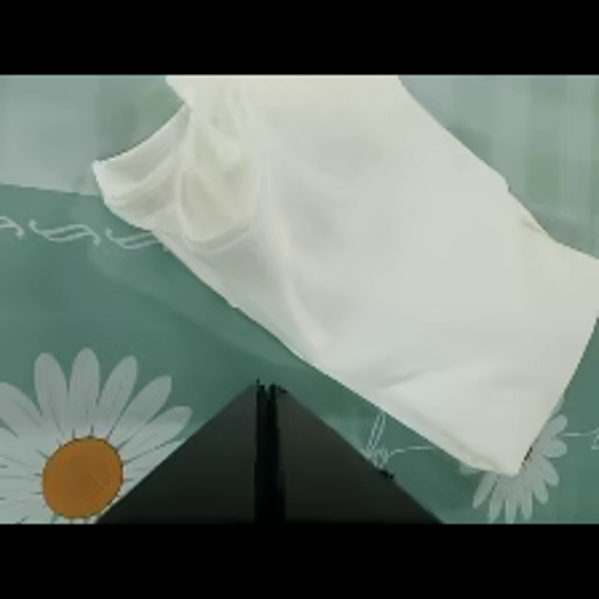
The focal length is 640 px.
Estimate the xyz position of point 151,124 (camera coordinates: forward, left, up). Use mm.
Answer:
(316, 63, 91)

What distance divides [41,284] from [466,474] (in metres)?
0.301

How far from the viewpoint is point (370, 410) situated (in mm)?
392

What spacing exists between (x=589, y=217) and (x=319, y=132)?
0.265 metres

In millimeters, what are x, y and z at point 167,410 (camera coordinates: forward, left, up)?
(321, 56, -50)

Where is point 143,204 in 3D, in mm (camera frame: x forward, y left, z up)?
(315, 67, 52)

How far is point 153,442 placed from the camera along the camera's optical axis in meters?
0.318

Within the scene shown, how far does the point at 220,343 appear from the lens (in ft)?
1.107

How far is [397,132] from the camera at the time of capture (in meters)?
0.381

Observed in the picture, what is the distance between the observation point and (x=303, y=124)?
0.354 m

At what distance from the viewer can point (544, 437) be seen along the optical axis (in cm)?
47.9

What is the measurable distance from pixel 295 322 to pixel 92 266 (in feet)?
0.361

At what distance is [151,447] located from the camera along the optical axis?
31.7 cm

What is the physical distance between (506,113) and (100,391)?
1.101 feet

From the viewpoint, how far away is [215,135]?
33.0 centimetres

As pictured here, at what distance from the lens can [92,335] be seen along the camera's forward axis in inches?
11.89

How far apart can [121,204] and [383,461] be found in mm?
219

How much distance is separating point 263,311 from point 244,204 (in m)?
0.057
